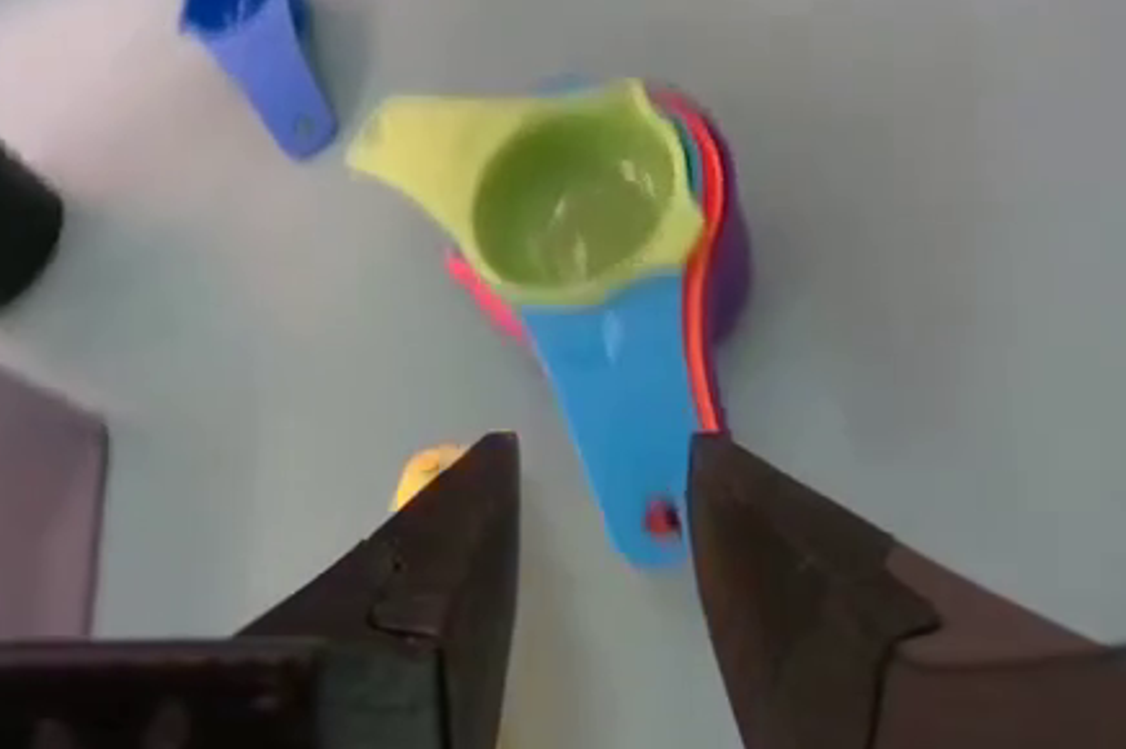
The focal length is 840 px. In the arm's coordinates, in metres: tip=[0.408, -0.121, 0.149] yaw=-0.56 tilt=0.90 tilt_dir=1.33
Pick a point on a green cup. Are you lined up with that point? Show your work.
Green cup: pixel (582, 213)
Spot straight below the gripper: (768, 624)
Gap right in the picture ≈ -0.033 m
Gap up in the picture ≈ 0.114 m
Picture right, in the arm's axes = (cos(yaw), sin(yaw)) = (cos(-0.56), sin(-0.56)) = (0.847, -0.531)
Picture up, in the arm's axes = (-sin(yaw), cos(yaw)) = (0.531, 0.847)
Move = gap right * picture right + gap up * picture up = -0.033 * (0.847, -0.531) + 0.114 * (0.531, 0.847) = (0.033, 0.114) m
Goal = tip + move = (0.408, -0.121) + (0.033, 0.114) = (0.441, -0.007) m
Distance to move = sqrt(0.033^2 + 0.114^2) = 0.119 m
Lined up (within 0.02 m)? 0.119 >= 0.02, so no
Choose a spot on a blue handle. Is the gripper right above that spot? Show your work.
Blue handle: pixel (605, 409)
Spot straight below the gripper: (768, 624)
Gap right in the picture ≈ -0.025 m
Gap up in the picture ≈ 0.043 m
Picture right, in the arm's axes = (cos(yaw), sin(yaw)) = (cos(-0.56), sin(-0.56)) = (0.847, -0.531)
Picture up, in the arm's axes = (-sin(yaw), cos(yaw)) = (0.531, 0.847)
Move = gap right * picture right + gap up * picture up = -0.025 * (0.847, -0.531) + 0.043 * (0.531, 0.847) = (0.002, 0.050) m
Goal = tip + move = (0.408, -0.121) + (0.002, 0.050) = (0.410, -0.071) m
Distance to move = sqrt(0.002^2 + 0.050^2) = 0.050 m
Lined up (within 0.02 m)? 0.050 >= 0.02, so no
